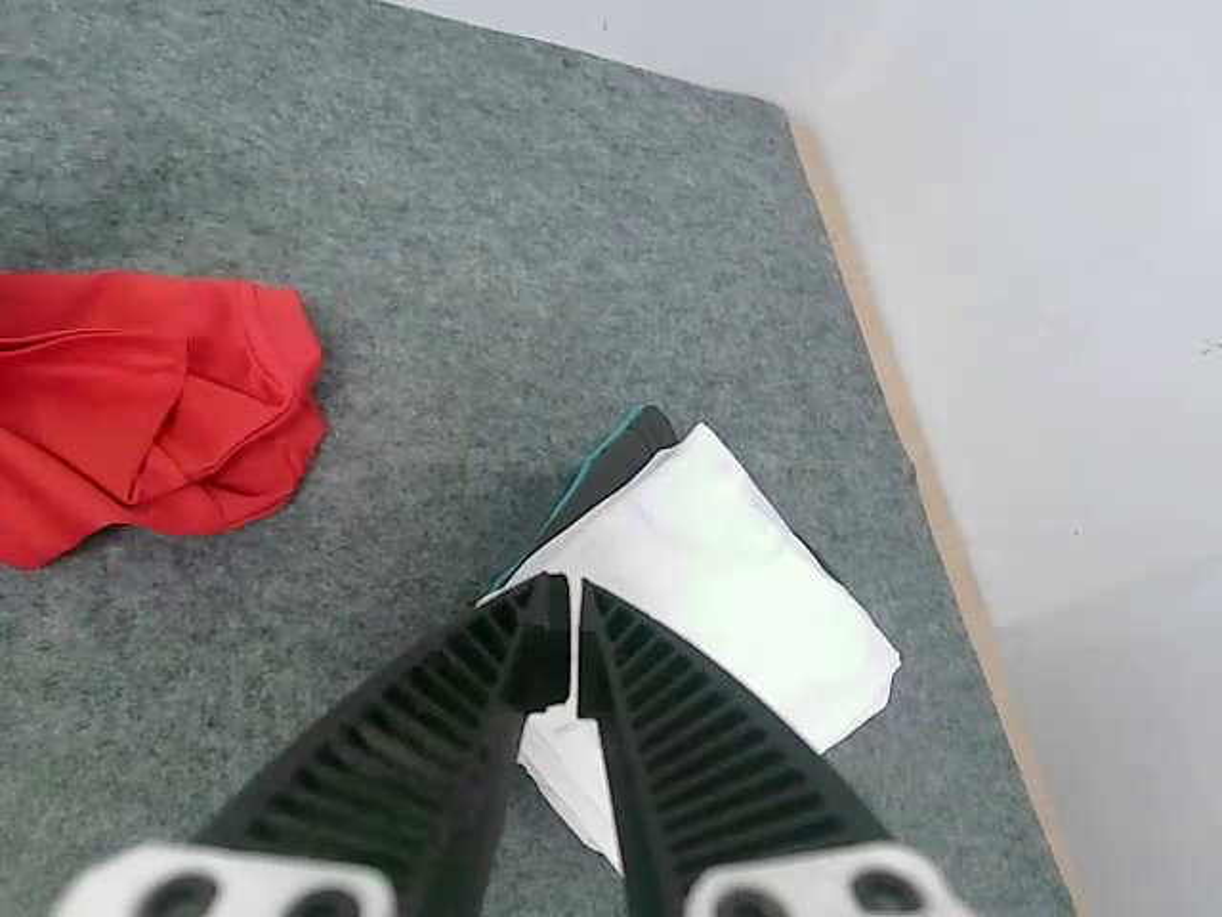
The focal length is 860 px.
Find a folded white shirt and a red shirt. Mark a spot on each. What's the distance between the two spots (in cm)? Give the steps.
Folded white shirt: at (734, 593), depth ~ 37.8 cm
Red shirt: at (153, 400), depth ~ 33.7 cm
Offset across the image ~ 24.6 cm
Depth offset = 37.8 - 33.7 = 4.1 cm
Straight-line distance = sqrt(offset across the image**2 + depth offset**2) = sqrt(24.6**2 + 4.1**2) = 24.9 cm
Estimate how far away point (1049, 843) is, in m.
0.48
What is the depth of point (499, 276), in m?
0.46
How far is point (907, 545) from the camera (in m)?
0.53
